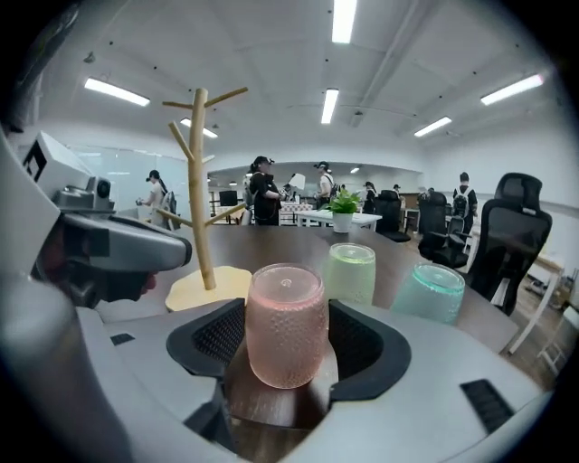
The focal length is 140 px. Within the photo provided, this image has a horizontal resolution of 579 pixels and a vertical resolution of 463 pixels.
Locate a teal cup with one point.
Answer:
(427, 292)

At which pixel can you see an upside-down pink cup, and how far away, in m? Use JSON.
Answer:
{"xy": [286, 321], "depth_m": 0.070}

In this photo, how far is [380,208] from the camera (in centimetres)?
206.7

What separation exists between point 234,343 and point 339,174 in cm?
544.5

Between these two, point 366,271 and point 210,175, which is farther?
point 210,175

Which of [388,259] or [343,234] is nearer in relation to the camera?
[388,259]

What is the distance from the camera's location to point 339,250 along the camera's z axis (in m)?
0.160

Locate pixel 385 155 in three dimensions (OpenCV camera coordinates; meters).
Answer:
(3.287, -2.555, 3.637)

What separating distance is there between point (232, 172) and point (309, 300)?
229.69 inches

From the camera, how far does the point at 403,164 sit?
358.9 centimetres

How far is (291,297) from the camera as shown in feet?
0.255

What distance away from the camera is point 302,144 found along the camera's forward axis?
12.850 ft

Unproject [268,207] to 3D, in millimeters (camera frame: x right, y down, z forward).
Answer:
(-231, -307, 1653)

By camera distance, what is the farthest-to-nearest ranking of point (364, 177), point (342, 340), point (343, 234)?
point (364, 177) → point (343, 234) → point (342, 340)

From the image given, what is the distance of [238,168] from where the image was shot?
461.2 cm

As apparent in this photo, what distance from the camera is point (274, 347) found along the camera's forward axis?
0.238ft

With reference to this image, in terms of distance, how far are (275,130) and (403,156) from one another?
440.3 centimetres

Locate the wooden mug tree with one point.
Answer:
(201,181)

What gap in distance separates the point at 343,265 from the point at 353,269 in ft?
0.037

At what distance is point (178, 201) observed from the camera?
10.880 ft

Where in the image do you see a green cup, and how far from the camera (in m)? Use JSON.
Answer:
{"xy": [350, 273], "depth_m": 0.136}
